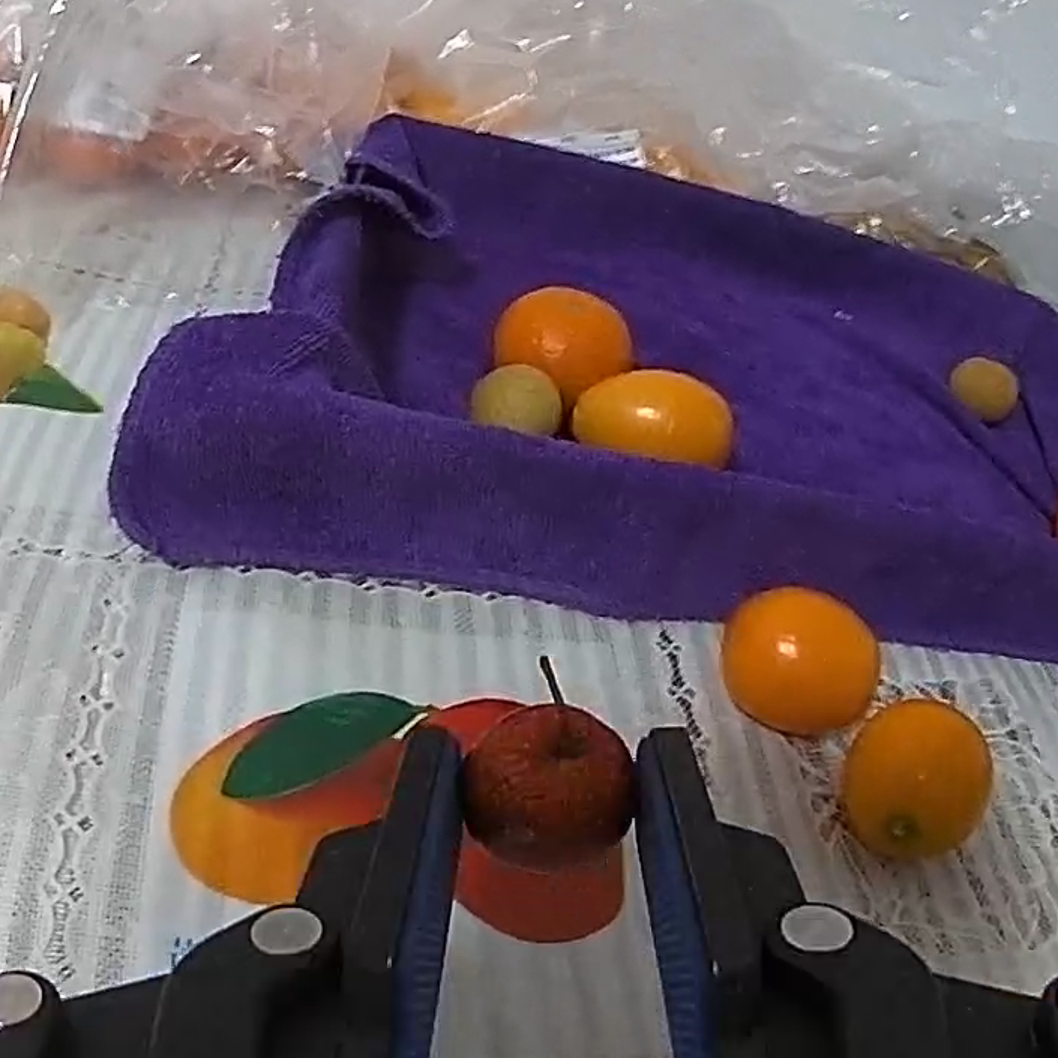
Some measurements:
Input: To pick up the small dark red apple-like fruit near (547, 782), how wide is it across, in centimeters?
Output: 2.2 centimeters.
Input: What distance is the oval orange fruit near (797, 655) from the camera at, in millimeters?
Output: 186 millimeters.
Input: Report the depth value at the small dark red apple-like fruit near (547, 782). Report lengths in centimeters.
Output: 10.8 centimeters.
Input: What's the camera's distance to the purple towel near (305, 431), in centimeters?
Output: 18.2 centimeters.
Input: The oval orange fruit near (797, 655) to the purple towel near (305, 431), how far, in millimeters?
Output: 111 millimeters.
